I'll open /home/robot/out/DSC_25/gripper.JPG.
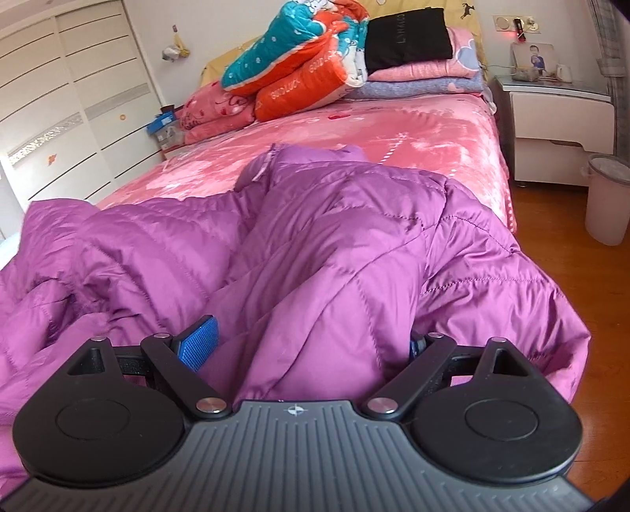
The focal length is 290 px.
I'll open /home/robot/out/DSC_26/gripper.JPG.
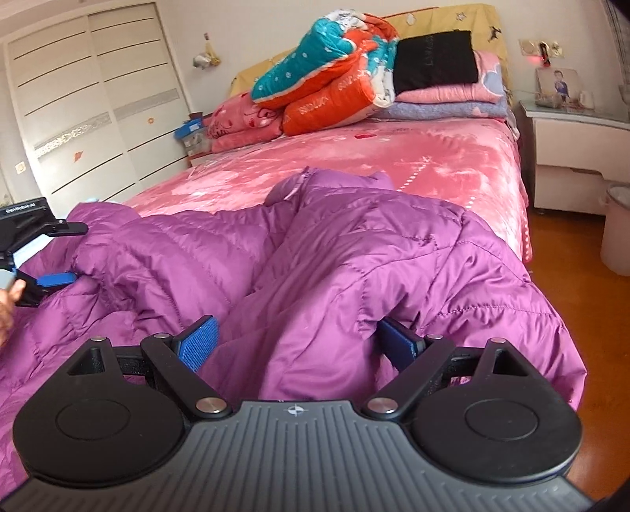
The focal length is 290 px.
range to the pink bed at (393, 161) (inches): 25.4
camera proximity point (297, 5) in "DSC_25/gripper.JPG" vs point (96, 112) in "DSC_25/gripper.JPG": point (297, 5) in "DSC_25/gripper.JPG"
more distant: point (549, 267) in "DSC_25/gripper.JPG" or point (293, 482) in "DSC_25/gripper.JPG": point (549, 267) in "DSC_25/gripper.JPG"
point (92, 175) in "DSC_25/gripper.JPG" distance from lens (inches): 72.0
